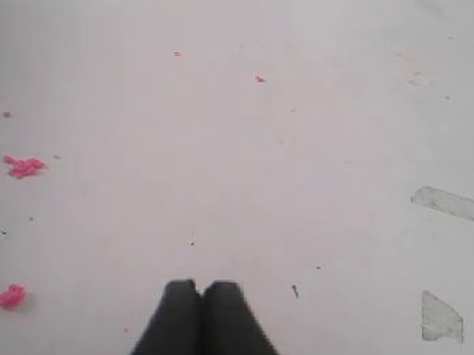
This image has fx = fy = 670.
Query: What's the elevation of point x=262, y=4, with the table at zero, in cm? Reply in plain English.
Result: Relative to the table, the height of point x=262, y=4 is 0.0 centimetres.
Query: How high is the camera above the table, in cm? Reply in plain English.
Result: The camera is 24.6 centimetres above the table.
